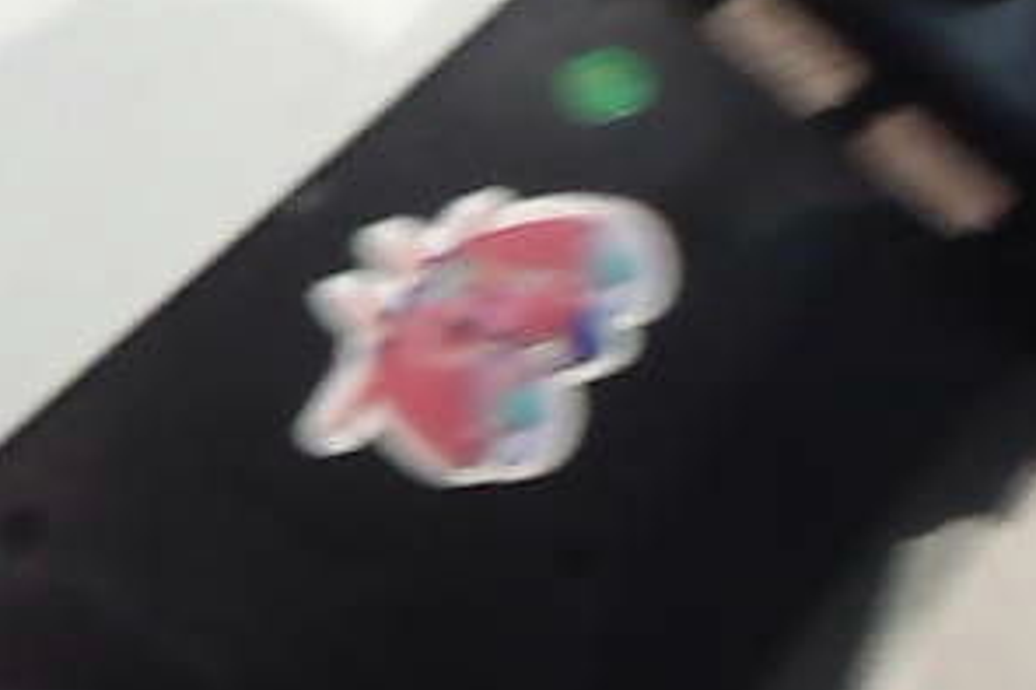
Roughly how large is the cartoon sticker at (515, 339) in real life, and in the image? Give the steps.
Actual size ≈ 3.8 cm
Edges: (324, 319), (637, 353)
Apparent size = √((637 - 324)² + (353 - 319)²) = 315 px
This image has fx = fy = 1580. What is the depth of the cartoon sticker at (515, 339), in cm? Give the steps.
Depth = focal length · actual size / apparent size = 1580 · 3.8 / 315 = 19.1 cm
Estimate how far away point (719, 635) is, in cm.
18.6
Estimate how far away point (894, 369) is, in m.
0.206
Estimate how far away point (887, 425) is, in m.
0.202
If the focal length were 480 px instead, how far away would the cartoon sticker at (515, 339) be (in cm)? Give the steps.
Depth = focal length · actual size / apparent size = 480 · 3.8 / 315 = 5.8 cm
